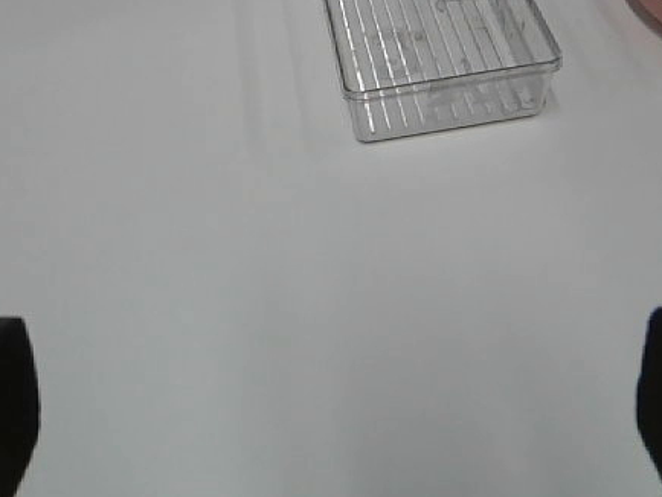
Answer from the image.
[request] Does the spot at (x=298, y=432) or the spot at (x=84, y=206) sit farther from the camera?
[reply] The spot at (x=84, y=206).
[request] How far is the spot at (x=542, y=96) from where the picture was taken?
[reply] Approx. 46.9 cm.
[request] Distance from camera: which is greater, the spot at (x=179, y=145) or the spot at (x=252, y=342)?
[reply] The spot at (x=179, y=145).
